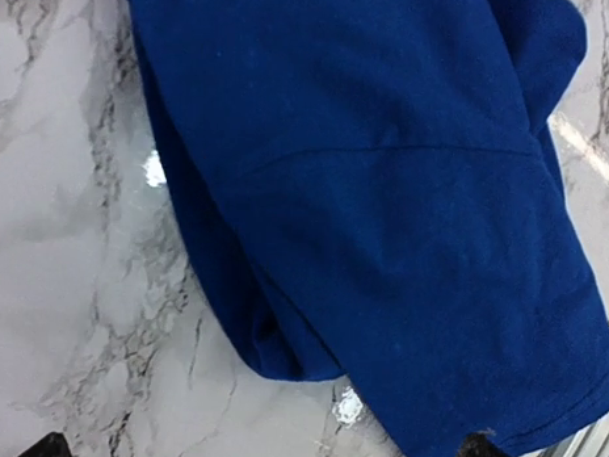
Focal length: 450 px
The distance between the lens and the surface at 524,225 is 19 centimeters.
The estimated depth of the surface at 55,250 from the camera is 17 centimeters.
The Euclidean distance from the surface at 55,250 to the surface at 524,225 measures 21 centimeters.
The distance from the camera to the surface at 66,240 is 17 centimeters.
